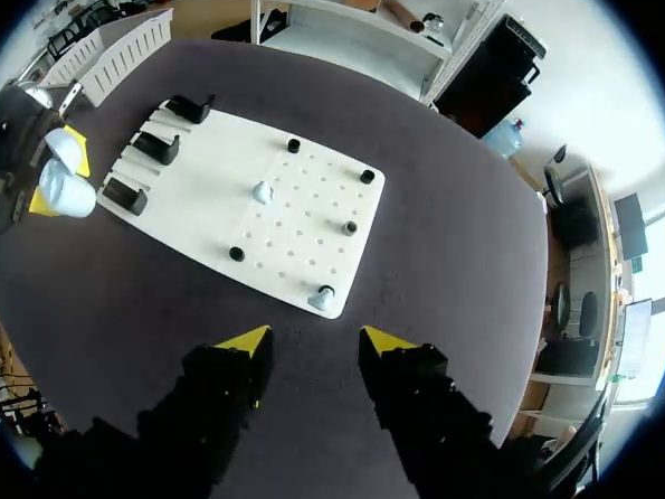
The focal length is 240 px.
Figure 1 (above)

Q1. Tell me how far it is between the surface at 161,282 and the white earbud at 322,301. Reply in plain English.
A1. 14.8 centimeters or so.

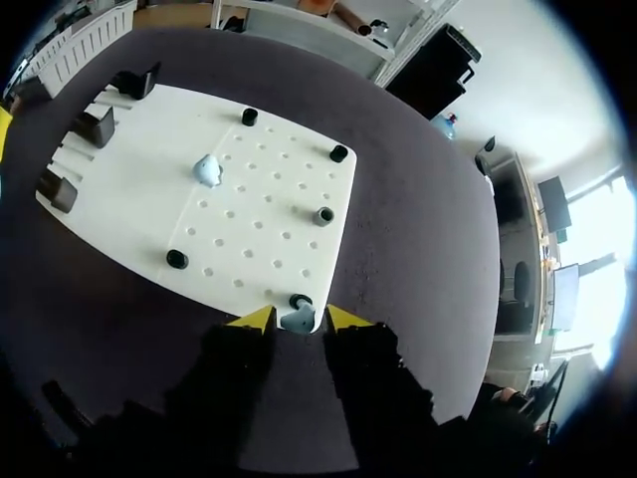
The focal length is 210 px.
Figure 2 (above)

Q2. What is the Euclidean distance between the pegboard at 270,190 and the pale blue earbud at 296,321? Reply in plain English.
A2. About 9.0 centimeters apart.

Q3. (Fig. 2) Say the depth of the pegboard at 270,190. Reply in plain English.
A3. 14.6 centimeters, roughly.

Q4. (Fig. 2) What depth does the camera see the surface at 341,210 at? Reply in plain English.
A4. About 16.3 centimeters.

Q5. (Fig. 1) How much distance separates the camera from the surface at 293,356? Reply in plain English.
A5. 18.9 centimeters.

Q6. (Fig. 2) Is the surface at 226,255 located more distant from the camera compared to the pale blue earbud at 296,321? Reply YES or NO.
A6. YES.

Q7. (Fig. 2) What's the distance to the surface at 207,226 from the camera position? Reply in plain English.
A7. Close to 12.5 centimeters.

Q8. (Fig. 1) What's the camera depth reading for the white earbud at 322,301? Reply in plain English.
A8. Around 16.8 centimeters.

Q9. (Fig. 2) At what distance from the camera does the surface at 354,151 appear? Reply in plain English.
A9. Roughly 19.4 centimeters.

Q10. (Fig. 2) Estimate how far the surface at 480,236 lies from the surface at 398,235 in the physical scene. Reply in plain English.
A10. Looks like 21.0 centimeters.

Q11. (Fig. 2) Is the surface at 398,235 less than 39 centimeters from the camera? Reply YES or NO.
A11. YES.

